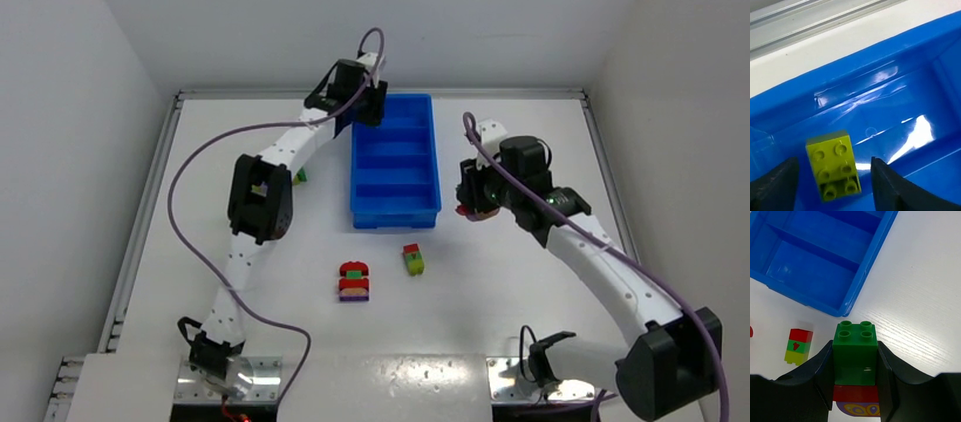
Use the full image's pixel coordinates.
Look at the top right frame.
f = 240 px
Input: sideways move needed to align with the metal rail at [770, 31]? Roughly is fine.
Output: Left 7 cm.
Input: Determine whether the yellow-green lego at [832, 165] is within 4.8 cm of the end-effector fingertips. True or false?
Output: True.
